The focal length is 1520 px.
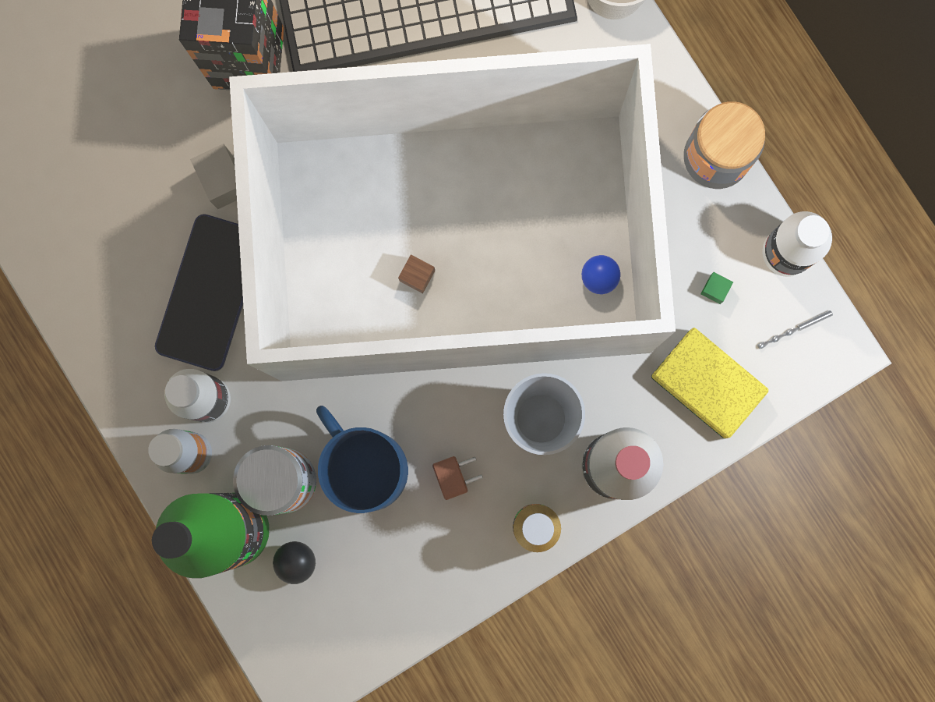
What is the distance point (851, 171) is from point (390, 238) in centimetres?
91.6

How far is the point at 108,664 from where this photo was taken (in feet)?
7.122

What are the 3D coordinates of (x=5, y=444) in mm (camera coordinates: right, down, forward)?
(-668, 136, 2201)

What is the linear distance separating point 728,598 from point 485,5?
985 mm

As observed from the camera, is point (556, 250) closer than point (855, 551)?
Yes

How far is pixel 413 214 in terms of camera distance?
1.576 m

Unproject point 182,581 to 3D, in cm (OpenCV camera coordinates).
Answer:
(-40.8, 33.0, 217.9)

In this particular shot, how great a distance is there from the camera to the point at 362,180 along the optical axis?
1.580m

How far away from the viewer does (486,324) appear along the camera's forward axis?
5.134 feet

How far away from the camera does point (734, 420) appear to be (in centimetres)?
152.5

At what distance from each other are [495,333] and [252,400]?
33.6 cm

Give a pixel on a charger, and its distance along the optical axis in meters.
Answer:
[453, 476], 1.534 meters

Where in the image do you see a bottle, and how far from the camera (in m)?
[537,527], 1.452 m

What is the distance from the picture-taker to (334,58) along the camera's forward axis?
5.188 ft

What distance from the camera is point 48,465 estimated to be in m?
2.198

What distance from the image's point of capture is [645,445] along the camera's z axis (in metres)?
1.384

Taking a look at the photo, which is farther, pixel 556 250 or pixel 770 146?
pixel 770 146

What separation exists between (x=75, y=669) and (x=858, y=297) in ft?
4.078

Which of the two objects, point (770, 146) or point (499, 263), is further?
point (770, 146)
